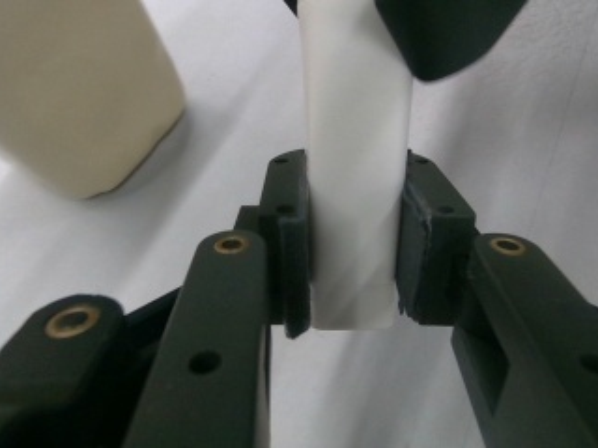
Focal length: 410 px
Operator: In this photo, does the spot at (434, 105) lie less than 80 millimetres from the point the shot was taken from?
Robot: No.
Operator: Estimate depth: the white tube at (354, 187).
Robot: Depth: 86 millimetres.
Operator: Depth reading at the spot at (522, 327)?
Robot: 55 millimetres, roughly.
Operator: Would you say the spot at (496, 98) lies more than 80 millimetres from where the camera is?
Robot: Yes.
